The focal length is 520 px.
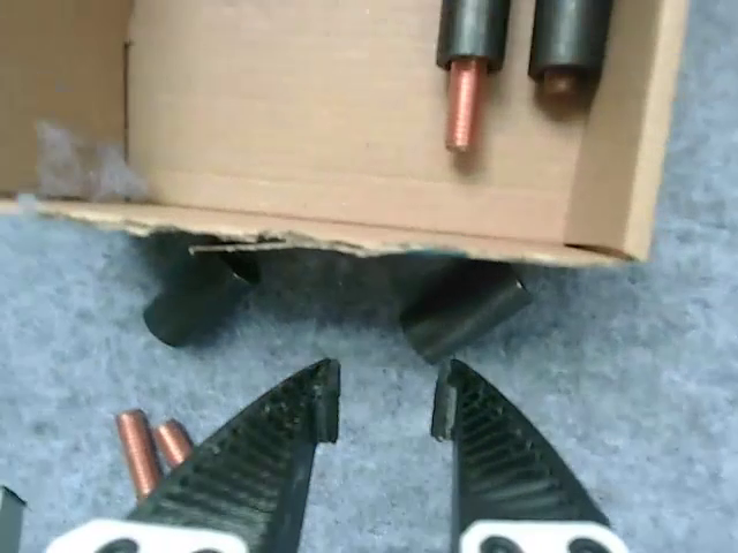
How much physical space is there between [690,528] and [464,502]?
0.349 ft

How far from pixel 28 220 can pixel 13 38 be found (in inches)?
3.09

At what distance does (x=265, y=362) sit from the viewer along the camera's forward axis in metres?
0.171

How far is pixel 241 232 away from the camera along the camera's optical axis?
112 mm

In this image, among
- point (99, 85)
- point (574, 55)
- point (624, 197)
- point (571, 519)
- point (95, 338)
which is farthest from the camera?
point (95, 338)

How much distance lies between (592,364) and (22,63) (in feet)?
0.560

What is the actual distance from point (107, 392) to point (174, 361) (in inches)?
1.16

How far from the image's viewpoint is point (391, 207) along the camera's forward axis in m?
0.155

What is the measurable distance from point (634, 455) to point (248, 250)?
131 mm

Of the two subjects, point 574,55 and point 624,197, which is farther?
point 574,55

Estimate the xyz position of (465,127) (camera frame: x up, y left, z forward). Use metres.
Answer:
(0.039, -0.022, 0.136)

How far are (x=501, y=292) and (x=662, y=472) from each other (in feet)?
0.234

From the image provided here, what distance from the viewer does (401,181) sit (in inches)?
6.06

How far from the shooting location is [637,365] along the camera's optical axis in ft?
0.483

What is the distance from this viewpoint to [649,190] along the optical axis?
0.317ft

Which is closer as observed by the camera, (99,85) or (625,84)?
(625,84)

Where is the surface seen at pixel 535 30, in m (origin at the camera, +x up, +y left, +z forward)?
(0.063, -0.039, 0.133)

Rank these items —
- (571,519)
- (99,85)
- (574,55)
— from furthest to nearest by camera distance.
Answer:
1. (99,85)
2. (574,55)
3. (571,519)

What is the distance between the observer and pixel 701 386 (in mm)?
144

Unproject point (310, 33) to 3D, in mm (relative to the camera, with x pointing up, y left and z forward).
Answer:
(73, 21, 156)

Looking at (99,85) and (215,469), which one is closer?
(215,469)

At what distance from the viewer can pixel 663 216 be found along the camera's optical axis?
143mm

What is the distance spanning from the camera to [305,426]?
0.348 ft
